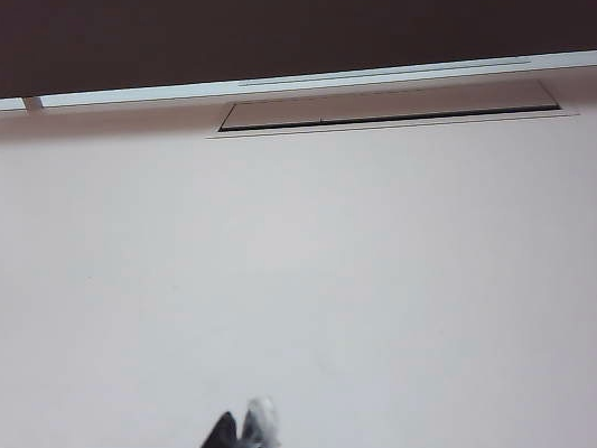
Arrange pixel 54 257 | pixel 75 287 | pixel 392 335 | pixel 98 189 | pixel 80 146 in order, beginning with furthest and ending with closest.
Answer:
pixel 80 146, pixel 98 189, pixel 54 257, pixel 75 287, pixel 392 335

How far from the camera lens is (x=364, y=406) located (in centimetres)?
25.8

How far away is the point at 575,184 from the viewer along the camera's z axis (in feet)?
1.35

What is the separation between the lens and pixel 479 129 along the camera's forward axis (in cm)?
51.7

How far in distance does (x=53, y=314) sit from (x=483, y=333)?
0.28 meters

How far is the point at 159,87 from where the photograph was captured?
73.3cm

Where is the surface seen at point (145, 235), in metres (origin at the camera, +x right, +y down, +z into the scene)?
(-0.126, 0.010, 0.417)

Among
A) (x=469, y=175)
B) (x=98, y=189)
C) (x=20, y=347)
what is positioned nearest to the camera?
(x=20, y=347)

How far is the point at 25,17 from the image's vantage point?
0.66 meters

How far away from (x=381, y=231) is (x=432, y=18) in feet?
1.14

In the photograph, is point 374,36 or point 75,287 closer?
point 75,287

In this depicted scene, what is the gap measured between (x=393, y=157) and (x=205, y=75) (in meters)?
0.32

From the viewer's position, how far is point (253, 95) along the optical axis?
0.69m

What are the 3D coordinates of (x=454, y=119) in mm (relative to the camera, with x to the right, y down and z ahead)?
(165, -111, 545)

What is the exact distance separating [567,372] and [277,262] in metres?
0.19

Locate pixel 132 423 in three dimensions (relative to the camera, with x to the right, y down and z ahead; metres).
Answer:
(-0.086, 0.104, 0.264)

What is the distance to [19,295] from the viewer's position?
36.9cm

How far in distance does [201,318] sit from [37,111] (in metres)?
0.56

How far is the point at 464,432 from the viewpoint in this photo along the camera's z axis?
24.1 cm

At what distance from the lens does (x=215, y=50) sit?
2.161 ft

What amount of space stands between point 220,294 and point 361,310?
0.10 metres

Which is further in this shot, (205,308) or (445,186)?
(445,186)
